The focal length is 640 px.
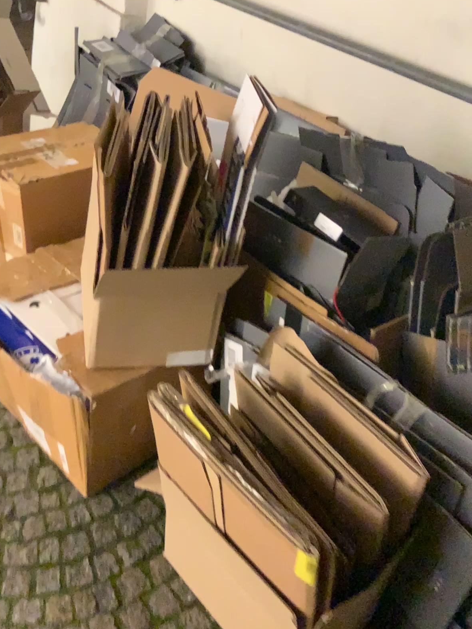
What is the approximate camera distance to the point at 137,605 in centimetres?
135

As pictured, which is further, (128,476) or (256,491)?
(128,476)

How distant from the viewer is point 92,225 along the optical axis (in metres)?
1.36

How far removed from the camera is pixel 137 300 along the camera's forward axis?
51.3 inches

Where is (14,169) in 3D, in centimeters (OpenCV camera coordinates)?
(-62, -41, 175)

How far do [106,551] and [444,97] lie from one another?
138cm

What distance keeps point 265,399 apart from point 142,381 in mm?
369

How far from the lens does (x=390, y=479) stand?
3.71 feet

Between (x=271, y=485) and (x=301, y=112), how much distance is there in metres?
1.39

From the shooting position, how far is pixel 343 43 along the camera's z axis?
1.84 m

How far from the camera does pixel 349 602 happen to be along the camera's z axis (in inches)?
43.5

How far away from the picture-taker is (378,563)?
1.15m

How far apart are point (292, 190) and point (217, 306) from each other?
13.7 inches

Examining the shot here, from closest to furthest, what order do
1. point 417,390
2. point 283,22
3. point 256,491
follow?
point 256,491 < point 417,390 < point 283,22

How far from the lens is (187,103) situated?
4.78 ft

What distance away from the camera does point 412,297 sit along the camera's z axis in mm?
1449

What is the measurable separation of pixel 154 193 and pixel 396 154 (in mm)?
609

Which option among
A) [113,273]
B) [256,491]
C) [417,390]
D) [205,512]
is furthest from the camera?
[417,390]

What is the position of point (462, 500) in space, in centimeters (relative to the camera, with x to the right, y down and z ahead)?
(39, 32, 112)

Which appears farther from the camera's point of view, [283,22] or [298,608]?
[283,22]

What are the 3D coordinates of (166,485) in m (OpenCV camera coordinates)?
(-0.14, 0.34, 1.25)

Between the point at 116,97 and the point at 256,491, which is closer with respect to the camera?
the point at 256,491

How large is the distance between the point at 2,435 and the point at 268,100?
1079mm
